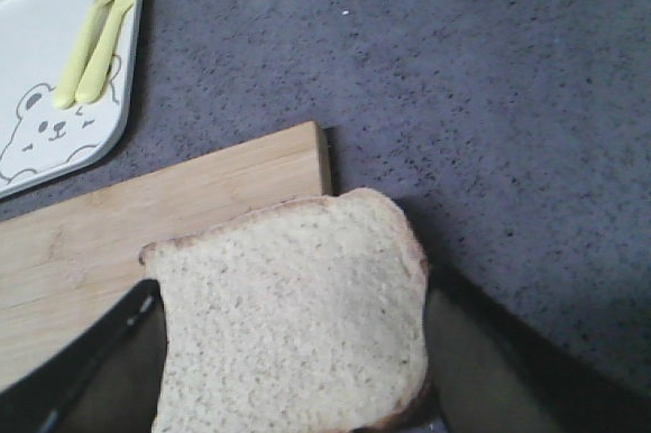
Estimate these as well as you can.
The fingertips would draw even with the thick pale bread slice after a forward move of 104 mm.
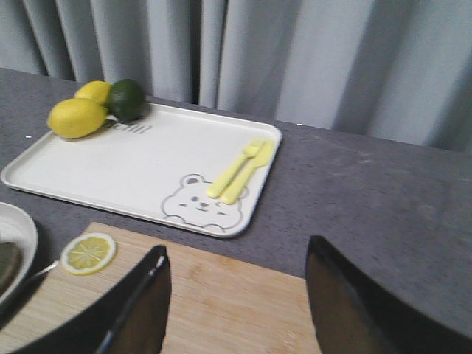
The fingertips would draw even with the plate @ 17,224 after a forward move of 302 mm.
